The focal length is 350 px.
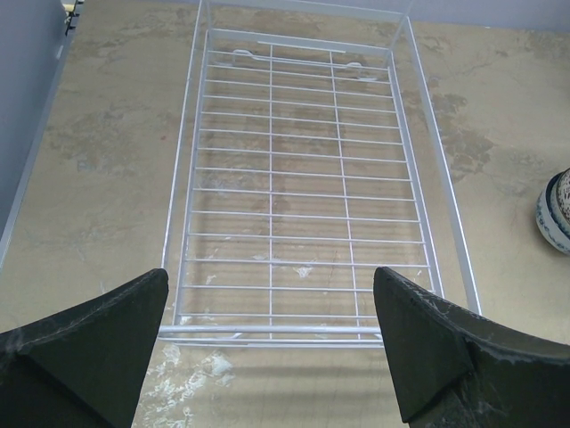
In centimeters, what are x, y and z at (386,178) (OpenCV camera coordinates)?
(12.8, -5.1, 46.1)

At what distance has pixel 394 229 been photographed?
0.432 meters

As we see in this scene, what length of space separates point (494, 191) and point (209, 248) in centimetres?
38.9

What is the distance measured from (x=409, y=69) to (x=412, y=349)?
1.819 ft

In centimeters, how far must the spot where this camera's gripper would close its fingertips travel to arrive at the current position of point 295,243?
26.2

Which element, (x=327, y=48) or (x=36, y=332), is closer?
(x=36, y=332)

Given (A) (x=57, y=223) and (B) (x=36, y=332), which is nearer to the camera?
(B) (x=36, y=332)

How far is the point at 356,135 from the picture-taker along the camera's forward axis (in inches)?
19.16

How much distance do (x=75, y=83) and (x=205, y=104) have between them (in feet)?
0.590

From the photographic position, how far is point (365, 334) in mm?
369

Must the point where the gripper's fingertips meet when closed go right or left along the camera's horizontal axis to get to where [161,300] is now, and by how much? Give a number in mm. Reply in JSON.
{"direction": "left", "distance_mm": 44}

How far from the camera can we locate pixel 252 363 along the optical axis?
350 mm

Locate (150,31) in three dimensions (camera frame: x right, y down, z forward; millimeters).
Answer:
(-214, -284, 527)

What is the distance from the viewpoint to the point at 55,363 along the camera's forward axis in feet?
0.248

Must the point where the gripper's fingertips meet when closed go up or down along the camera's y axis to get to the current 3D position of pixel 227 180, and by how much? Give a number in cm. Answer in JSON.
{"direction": "up", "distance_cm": 7.0}

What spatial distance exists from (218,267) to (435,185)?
0.998 feet

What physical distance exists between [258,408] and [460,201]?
1.164 ft

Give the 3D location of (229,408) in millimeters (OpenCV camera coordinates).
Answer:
(-58, 185, 331)

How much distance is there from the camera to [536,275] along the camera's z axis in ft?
1.403

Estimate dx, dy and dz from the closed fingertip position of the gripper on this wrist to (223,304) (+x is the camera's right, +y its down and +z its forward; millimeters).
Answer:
(-63, 69, 223)

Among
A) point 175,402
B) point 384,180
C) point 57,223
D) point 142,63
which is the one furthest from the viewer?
point 142,63

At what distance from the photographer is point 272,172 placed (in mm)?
445

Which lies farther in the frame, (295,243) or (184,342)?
(295,243)

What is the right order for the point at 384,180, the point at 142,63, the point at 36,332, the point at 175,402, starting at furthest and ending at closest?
1. the point at 142,63
2. the point at 384,180
3. the point at 175,402
4. the point at 36,332

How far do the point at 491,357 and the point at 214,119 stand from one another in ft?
1.497

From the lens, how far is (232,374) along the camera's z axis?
0.344 meters

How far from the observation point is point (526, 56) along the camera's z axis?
1.984 feet
